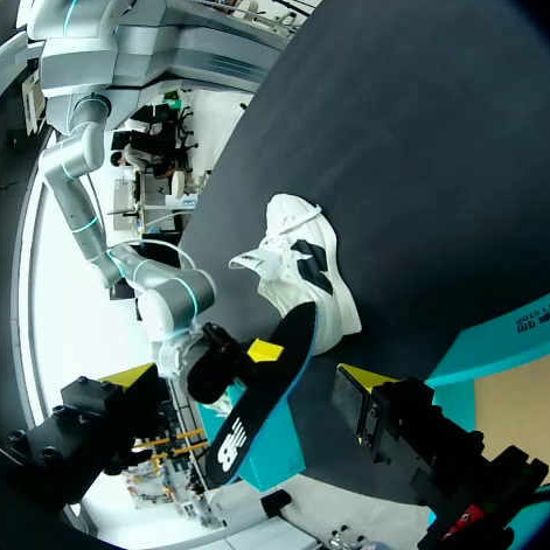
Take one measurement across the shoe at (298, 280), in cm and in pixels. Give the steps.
Physical size ≈ 13.9 cm
Opposite edges: (273, 305), (335, 245)
Size in the image = sqrt((335 - 273)^2 + (305 - 245)^2) = 86 px
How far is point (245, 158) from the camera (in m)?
0.600
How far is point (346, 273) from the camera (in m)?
0.375
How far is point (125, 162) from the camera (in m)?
3.368
